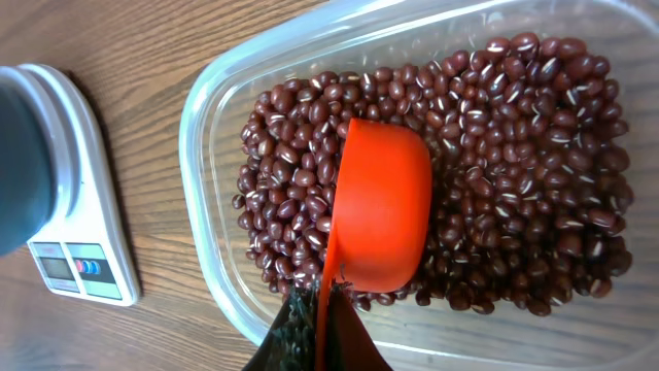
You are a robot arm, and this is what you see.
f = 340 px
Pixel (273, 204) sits 142 millimeters from the camera.
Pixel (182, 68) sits 228 millimeters from the camera.
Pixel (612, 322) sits 135 millimeters from the camera.
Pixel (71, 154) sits 261 millimeters from the camera.
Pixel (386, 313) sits 184 millimeters from the camera.
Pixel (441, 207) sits 124 millimeters from the camera.
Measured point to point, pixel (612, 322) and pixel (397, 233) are 107 millimeters apart.
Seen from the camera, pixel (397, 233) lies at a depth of 105 millimeters.
